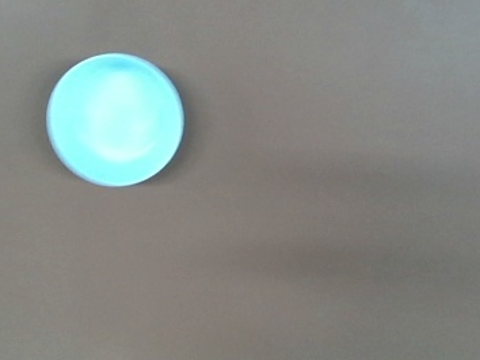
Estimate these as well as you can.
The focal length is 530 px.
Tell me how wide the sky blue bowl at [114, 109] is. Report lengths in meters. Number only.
0.127

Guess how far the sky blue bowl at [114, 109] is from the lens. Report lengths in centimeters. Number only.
51.6

